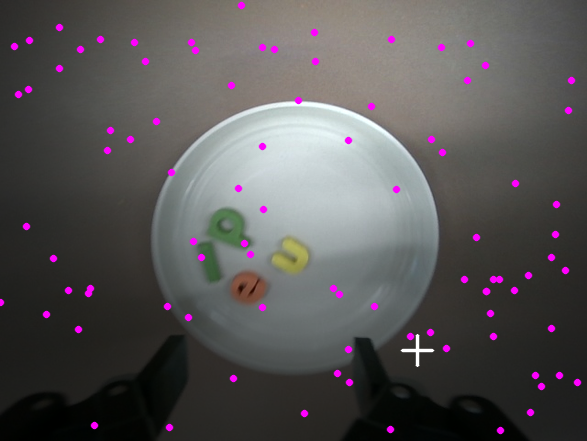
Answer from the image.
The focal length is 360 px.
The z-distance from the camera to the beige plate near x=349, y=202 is 0.260 m.
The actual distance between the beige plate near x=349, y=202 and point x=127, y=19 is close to 0.193 m.
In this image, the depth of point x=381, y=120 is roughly 0.251 m.
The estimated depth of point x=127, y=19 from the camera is 0.232 m.
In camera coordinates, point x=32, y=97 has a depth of 0.244 m.
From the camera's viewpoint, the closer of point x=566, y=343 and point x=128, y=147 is point x=128, y=147.
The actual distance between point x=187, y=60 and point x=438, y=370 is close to 0.314 m.
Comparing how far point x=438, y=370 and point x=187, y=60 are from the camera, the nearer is point x=187, y=60.
